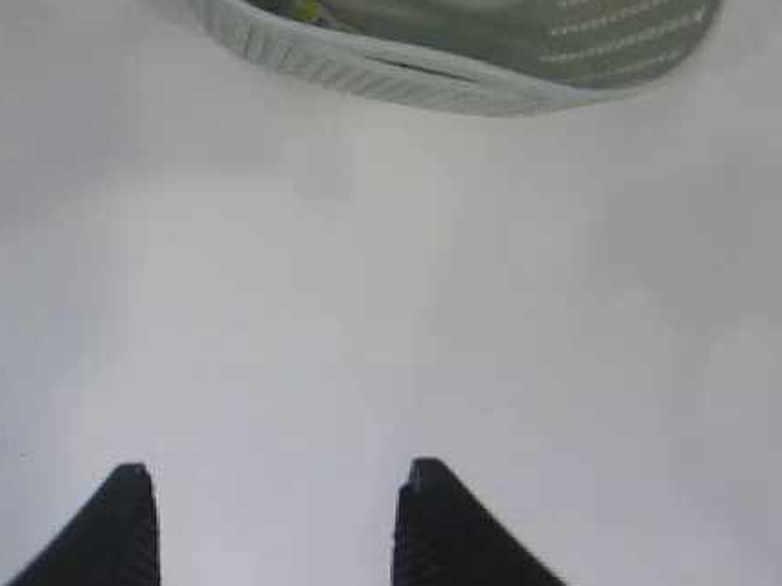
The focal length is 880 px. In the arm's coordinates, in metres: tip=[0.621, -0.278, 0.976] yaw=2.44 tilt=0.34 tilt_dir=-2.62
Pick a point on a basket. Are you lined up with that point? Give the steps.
Basket: pixel (459, 11)
Spot straight below the gripper: (200, 321)
Gap right in the image ≈ 0.095 m
Gap up in the image ≈ 0.108 m
Image right, in the arm's axes = (cos(yaw), sin(yaw)) = (cos(2.44), sin(2.44)) = (-0.764, 0.645)
Image up, in the arm's axes = (-sin(yaw), cos(yaw)) = (-0.645, -0.764)
Move = gap right * image right + gap up * image up = 0.095 * (-0.764, 0.645) + 0.108 * (-0.645, -0.764) = (-0.142, -0.021) m
New position = tip + move = (0.621, -0.278) + (-0.142, -0.021) = (0.479, -0.299) m
Distance to move = sqrt((-0.142)^2 + (-0.021)^2) = 0.144 m
Lined up (within 0.02 m)? 0.144 >= 0.02, so no
